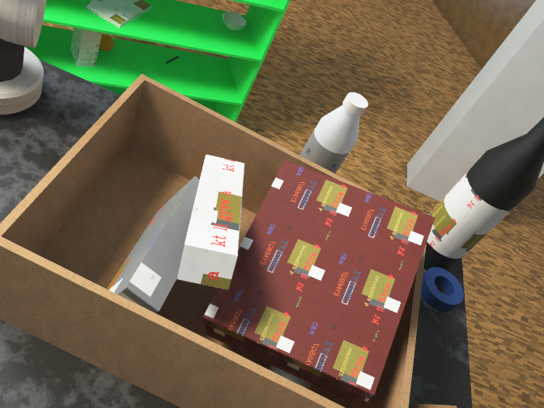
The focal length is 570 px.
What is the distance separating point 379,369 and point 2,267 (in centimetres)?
35.2

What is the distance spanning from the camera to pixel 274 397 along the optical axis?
507 mm

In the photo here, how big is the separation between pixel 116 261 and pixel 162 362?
0.167 m

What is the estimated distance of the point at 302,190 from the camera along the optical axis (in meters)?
0.625

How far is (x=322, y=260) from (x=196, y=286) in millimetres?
167

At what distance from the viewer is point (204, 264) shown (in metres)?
0.492

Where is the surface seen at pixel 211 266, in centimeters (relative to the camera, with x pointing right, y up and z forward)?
(-5.2, -5.4, 49.4)

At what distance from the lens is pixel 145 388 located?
56.4 cm

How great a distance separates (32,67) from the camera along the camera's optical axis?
75.2cm

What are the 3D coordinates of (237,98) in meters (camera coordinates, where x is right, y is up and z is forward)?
(-0.131, 0.403, 2.171)

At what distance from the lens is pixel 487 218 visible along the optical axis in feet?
2.476

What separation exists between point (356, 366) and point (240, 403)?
114mm

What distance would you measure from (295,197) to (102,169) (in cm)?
25.2

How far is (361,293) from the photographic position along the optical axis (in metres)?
0.569

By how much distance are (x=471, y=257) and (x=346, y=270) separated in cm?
201.4

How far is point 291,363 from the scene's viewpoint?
54.9 centimetres

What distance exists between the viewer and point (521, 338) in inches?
87.70

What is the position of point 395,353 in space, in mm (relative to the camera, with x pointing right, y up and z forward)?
(128, -155, 594)
